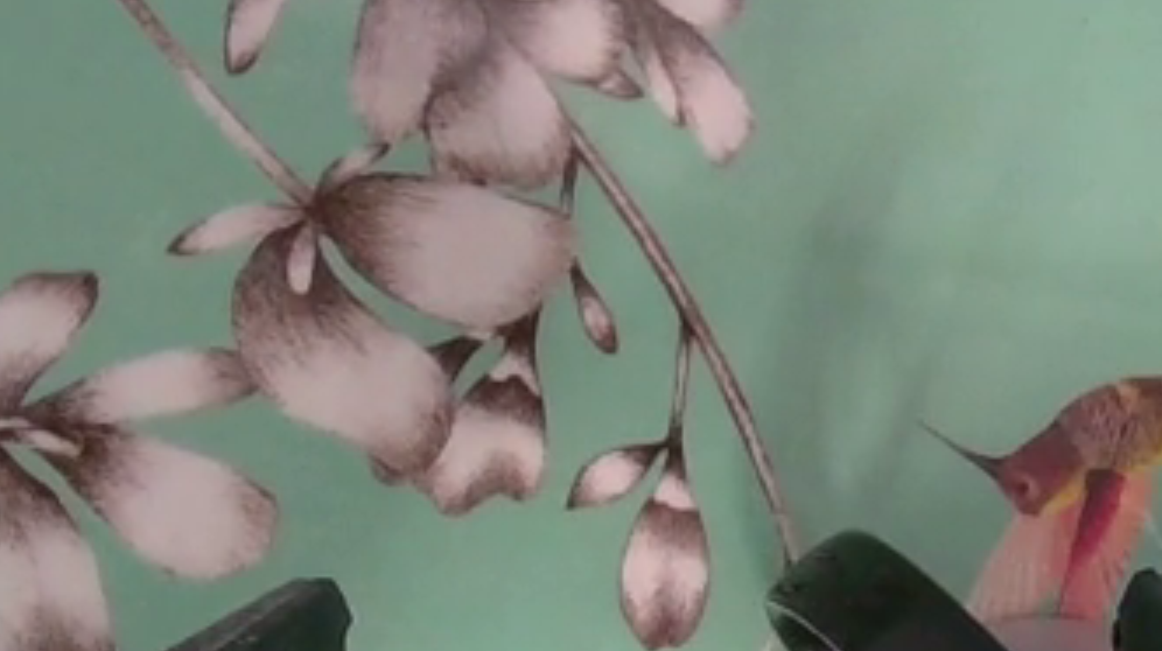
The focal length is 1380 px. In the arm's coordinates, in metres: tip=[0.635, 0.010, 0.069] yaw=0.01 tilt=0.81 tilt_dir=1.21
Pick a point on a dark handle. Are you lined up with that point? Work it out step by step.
Dark handle: at (890, 649)
Going straight down, the gripper lands at: (626, 528)
Gap right in the picture ≈ 0.014 m
Gap up in the picture ≈ -0.004 m
Picture right, in the arm's axes = (cos(yaw), sin(yaw)) = (cos(0.01), sin(0.01)) = (1.000, 0.010)
Picture up, in the arm's axes = (-sin(yaw), cos(yaw)) = (-0.010, 1.000)
Move = gap right * picture right + gap up * picture up = 0.014 * (1.000, 0.010) + (-0.004) * (-0.010, 1.000) = (0.014, -0.004) m
New position = tip + move = (0.635, 0.010) + (0.014, -0.004) = (0.649, 0.006) m
Distance to move = sqrt(0.014^2 + (-0.004)^2) = 0.015 m
Lined up (within 0.02 m)? 0.015 < 0.02, so yes
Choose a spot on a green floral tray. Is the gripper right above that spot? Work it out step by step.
Green floral tray: at (418, 103)
Going straight down, the gripper lands at: (626, 528)
Gap right in the picture ≈ -0.026 m
Gap up in the picture ≈ 0.055 m
Picture right, in the arm's axes = (cos(yaw), sin(yaw)) = (cos(0.01), sin(0.01)) = (1.000, 0.010)
Picture up, in the arm's axes = (-sin(yaw), cos(yaw)) = (-0.010, 1.000)
Move = gap right * picture right + gap up * picture up = -0.026 * (1.000, 0.010) + 0.055 * (-0.010, 1.000) = (-0.027, 0.055) m
New position = tip + move = (0.635, 0.010) + (-0.027, 0.055) = (0.608, 0.065) m
Distance to move = sqrt((-0.027)^2 + 0.055^2) = 0.061 m
Lined up (within 0.02 m)? 0.061 >= 0.02, so no
